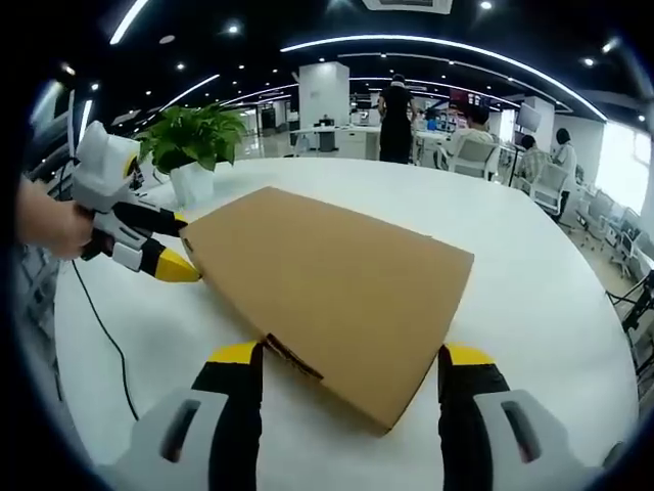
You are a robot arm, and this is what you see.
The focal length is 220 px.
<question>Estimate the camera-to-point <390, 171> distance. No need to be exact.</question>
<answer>28 inches.</answer>
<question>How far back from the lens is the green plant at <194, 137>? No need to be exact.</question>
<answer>17 inches.</answer>
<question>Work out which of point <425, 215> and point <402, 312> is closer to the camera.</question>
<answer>Point <402, 312>.</answer>
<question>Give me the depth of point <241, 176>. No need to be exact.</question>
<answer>29 inches.</answer>
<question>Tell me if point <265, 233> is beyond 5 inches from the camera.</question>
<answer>Yes.</answer>
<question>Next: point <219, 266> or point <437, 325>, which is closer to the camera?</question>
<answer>Point <437, 325>.</answer>
